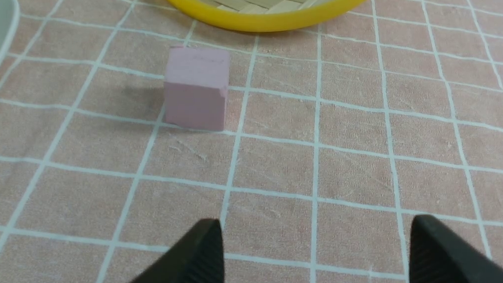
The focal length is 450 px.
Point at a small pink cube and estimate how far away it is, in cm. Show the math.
Location: (196, 74)
Opposite edges: (193, 128), (199, 48)
Span in pixels = √((199 − 193)² + (128 − 48)²) = 80 px
Physical span ≈ 4.7 cm
Depth = focal length × physical span ÷ span in pixels = 450 × 4.7 ÷ 80 = 26.4 cm
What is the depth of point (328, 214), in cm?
24.6
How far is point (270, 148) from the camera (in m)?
0.271
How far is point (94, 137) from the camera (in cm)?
25.6
